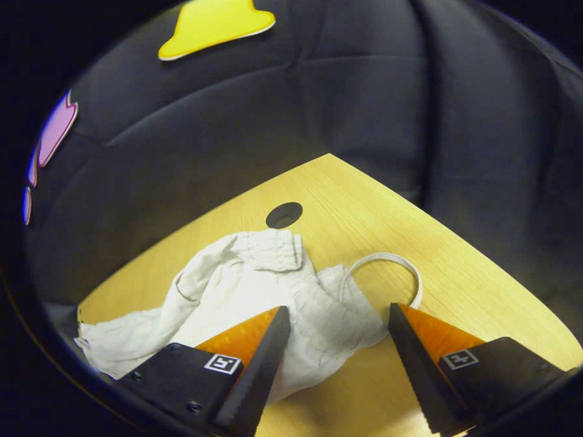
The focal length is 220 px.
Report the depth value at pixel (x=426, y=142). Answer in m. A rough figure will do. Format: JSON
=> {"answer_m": 0.34}
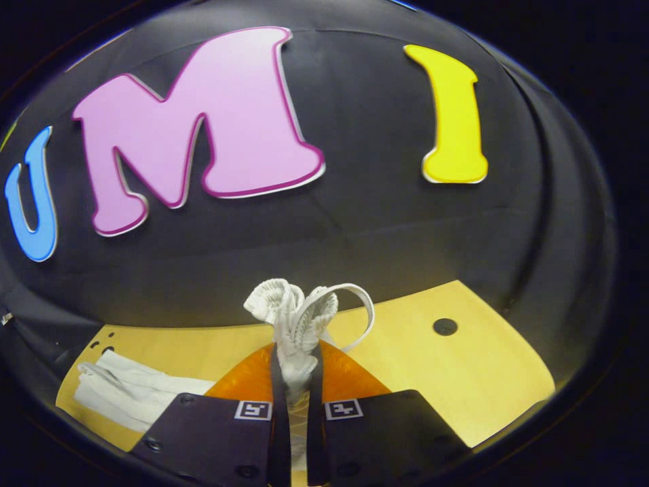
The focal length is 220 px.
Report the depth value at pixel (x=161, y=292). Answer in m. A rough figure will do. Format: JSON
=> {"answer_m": 0.38}
